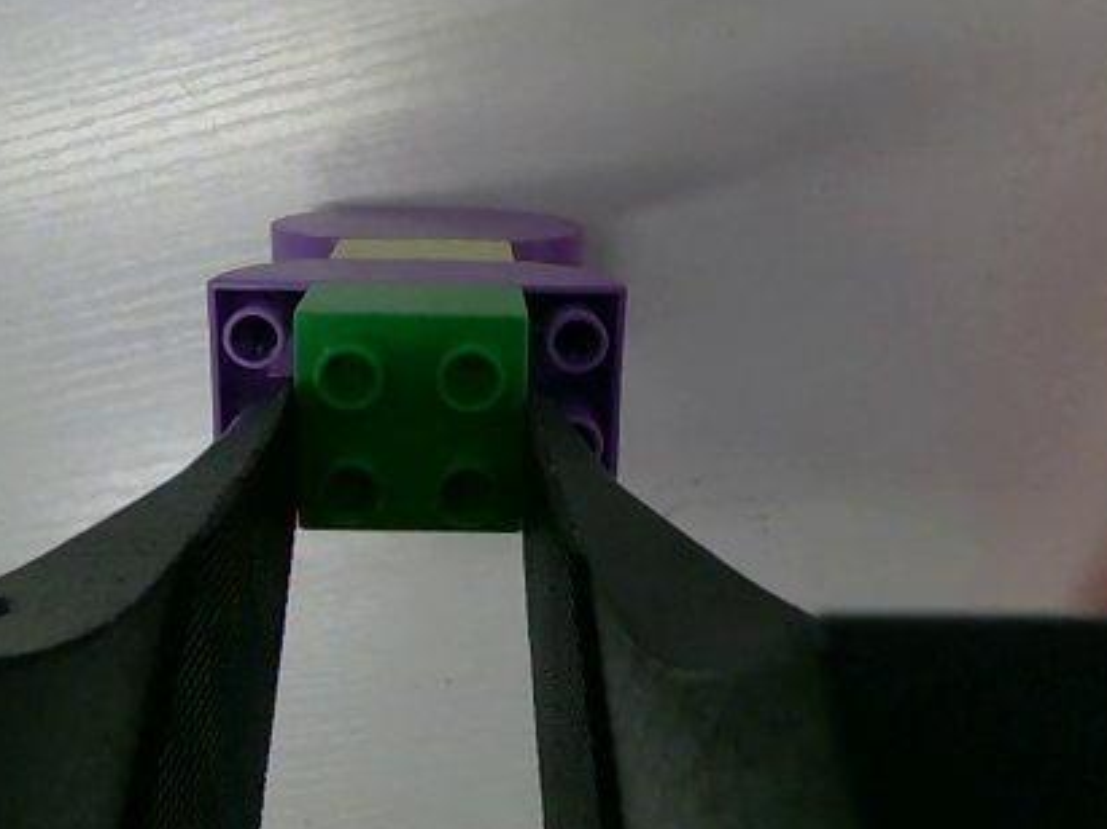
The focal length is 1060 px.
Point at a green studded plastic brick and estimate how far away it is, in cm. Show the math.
Position in the image: (413, 372)
Edges: (410, 286), (410, 528)
Size in pixels = 528 - 286 = 242 px
Actual size ≈ 3.3 cm
Distance from the camera = focal length * actual size / size in pixels = 1060 * 3.3 / 242 = 14.5 cm
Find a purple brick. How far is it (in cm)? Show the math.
Position in the image: (540, 238)
Edges: (273, 232), (582, 238)
Size in pixels = sqrt((582 - 273)^2 + (238 - 232)^2) = 309 px
Actual size ≈ 6.6 cm
Distance from the camera = focal length * actual size / size in pixels = 1060 * 6.6 / 309 = 22.6 cm
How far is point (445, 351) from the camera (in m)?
0.139
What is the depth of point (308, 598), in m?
0.257
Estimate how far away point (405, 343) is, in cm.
13.9
